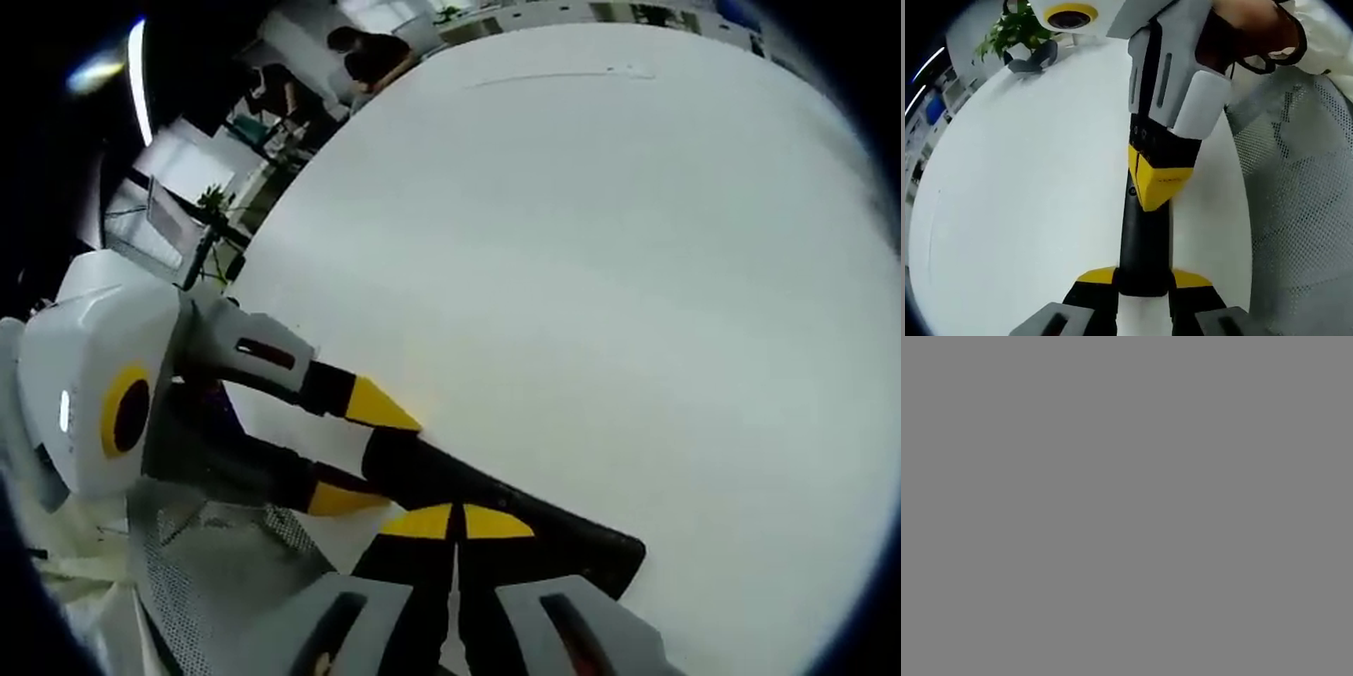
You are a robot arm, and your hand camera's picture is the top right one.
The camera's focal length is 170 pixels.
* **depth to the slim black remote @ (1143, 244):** 11.8 centimeters
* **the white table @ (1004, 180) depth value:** 17.8 centimeters
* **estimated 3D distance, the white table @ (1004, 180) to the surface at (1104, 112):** 16.8 centimeters
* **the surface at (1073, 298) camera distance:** 6.3 centimeters
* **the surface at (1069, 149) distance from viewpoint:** 19.3 centimeters
